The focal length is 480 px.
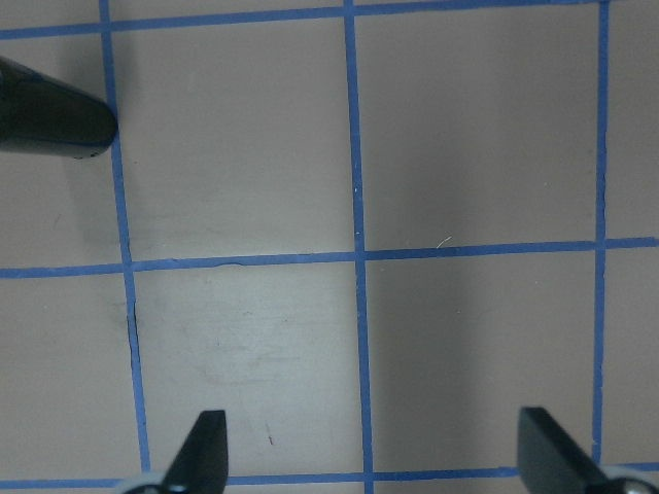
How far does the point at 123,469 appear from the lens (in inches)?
20.43

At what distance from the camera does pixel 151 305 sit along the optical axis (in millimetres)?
499

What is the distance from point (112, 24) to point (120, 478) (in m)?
0.48

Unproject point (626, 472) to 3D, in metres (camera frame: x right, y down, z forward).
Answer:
(0.310, 0.240, 0.501)

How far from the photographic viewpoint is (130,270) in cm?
49.5

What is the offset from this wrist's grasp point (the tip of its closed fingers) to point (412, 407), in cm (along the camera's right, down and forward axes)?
(7.1, 11.1, 34.1)

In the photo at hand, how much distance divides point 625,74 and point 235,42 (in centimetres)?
38.1

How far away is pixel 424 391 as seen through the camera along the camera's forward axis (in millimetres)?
499

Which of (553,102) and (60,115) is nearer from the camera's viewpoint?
(60,115)

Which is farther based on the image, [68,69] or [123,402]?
[123,402]

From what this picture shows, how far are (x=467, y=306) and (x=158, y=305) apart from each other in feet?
1.05

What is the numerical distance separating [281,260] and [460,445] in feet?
0.89

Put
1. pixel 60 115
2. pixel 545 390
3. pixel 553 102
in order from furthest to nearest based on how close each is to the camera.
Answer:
pixel 545 390
pixel 553 102
pixel 60 115

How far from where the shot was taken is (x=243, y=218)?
1.595 feet

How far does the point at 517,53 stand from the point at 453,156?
0.379 feet

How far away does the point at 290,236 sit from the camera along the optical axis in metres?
0.49

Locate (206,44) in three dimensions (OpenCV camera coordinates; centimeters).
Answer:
(-12.6, -19.9, 47.0)

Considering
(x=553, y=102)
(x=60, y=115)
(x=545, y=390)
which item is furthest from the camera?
(x=545, y=390)

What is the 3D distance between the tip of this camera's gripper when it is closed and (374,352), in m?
0.34

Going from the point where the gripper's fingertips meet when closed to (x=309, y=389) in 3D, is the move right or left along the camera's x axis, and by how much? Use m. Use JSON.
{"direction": "left", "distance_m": 0.038}

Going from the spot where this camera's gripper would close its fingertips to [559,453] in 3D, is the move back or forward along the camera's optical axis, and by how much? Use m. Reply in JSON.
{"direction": "back", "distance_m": 0.042}

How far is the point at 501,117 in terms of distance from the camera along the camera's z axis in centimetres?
46.8

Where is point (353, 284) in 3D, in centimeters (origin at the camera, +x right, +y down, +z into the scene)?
(2.0, 3.9, 49.0)

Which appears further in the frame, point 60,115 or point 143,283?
point 143,283

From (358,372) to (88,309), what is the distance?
0.29 m

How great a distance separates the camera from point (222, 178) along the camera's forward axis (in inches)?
19.00

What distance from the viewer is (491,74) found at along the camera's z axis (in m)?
0.46
